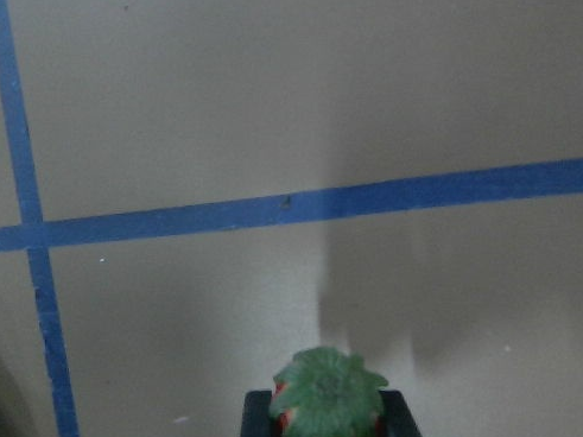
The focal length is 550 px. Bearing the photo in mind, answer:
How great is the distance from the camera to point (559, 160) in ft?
0.519

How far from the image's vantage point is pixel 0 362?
0.215 m

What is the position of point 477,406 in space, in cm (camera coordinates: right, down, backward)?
(5.8, 5.8, -17.1)

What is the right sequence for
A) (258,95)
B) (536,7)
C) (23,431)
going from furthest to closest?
(23,431) → (258,95) → (536,7)

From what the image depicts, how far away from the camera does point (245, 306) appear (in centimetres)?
18.7

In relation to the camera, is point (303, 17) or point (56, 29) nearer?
point (303, 17)

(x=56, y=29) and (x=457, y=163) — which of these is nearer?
(x=457, y=163)

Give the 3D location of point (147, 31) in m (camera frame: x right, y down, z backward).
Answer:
(-0.048, -0.063, -0.186)

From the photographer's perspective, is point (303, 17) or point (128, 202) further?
point (128, 202)

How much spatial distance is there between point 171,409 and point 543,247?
13.7 cm

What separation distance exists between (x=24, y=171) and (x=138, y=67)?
0.060 meters

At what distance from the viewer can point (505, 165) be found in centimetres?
16.2

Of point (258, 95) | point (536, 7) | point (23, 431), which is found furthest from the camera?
point (23, 431)

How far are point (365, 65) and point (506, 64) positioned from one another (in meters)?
0.040

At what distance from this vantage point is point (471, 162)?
16.4cm

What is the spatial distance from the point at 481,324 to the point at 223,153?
0.098 m

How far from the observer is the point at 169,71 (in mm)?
185

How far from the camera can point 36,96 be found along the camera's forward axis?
199mm

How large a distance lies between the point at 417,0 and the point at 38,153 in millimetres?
141

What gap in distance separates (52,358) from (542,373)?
17.2 centimetres

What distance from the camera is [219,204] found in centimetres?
18.5

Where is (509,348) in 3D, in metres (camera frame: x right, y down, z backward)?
(0.066, 0.039, -0.167)

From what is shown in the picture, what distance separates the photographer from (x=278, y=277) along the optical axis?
183 millimetres
